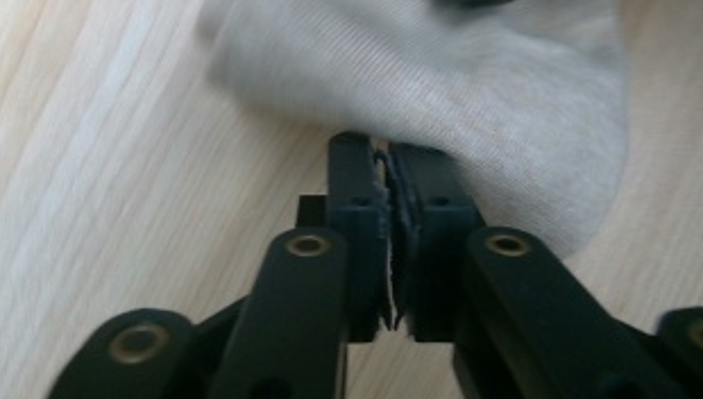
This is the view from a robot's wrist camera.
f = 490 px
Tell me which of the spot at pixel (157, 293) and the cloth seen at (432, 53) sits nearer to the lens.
cloth seen at (432, 53)
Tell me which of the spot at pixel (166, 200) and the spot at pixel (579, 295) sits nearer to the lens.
spot at pixel (579, 295)
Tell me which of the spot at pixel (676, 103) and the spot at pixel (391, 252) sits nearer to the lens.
spot at pixel (391, 252)
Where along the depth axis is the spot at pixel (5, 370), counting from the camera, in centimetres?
12
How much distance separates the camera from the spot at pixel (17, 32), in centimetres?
12
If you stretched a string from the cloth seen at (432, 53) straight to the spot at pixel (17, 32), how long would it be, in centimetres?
10
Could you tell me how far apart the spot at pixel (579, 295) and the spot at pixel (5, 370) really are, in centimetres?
12
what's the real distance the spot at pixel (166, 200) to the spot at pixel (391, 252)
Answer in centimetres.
6
